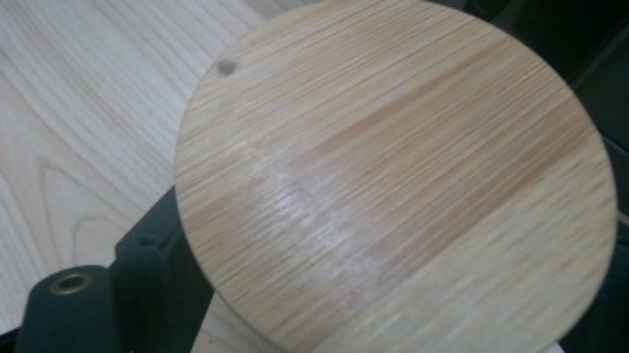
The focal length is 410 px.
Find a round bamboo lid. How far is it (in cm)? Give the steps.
Position in the image: (398, 185)
Endpoints: (187, 108), (603, 274)
Span in the image = √((603 - 187)² + (274 - 108)²) = 448 px
Real span ≈ 5.8 cm
Distance from the camera = focal length · real span / span in the image = 410 · 5.8 / 448 = 5.3 cm
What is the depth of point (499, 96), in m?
0.061
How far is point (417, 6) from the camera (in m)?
0.069
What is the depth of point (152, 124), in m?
0.150
